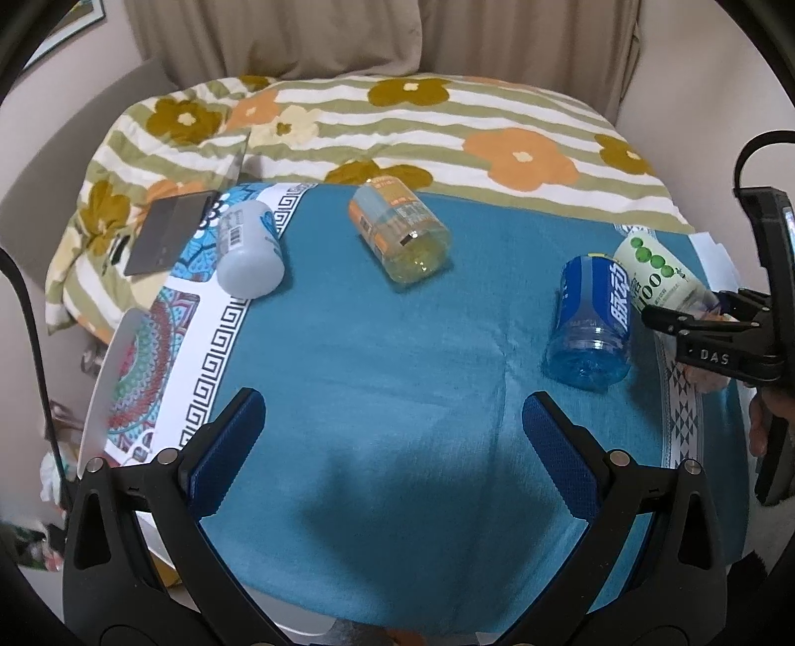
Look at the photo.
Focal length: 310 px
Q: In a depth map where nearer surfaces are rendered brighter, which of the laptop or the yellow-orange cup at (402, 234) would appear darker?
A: The laptop
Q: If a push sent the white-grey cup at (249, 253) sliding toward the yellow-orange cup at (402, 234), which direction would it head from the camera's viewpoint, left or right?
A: Right
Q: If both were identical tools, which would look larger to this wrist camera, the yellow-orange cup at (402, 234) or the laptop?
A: The yellow-orange cup
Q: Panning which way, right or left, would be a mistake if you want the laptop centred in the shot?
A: Right
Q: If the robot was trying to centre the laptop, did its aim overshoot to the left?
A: No
